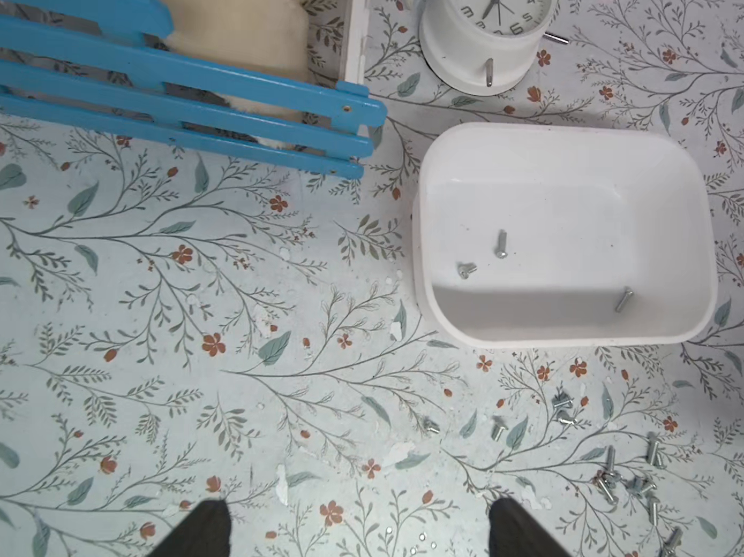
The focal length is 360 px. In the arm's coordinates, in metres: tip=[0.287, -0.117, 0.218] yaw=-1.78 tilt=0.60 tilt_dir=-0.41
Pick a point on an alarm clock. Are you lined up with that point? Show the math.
Alarm clock: pixel (480, 34)
Spot straight below the gripper: (333, 410)
Error right in the image ≈ 0.117 m
Error up in the image ≈ 0.291 m
Image right, in the arm's axes = (cos(yaw), sin(yaw)) = (cos(-1.78), sin(-1.78)) = (-0.208, -0.978)
Image up, in the arm's axes = (-sin(yaw), cos(yaw)) = (0.978, -0.208)
Move = error right × image right + error up × image up = 0.117 × (-0.208, -0.978) + 0.291 × (0.978, -0.208) = (0.260, -0.175) m
Goal = tip + move = (0.287, -0.117) + (0.260, -0.175) = (0.547, -0.292) m
Distance to move = √(0.260² + (-0.175)²) = 0.313 m
Lined up (within 0.02 m)? 0.313 ≥ 0.02, so no
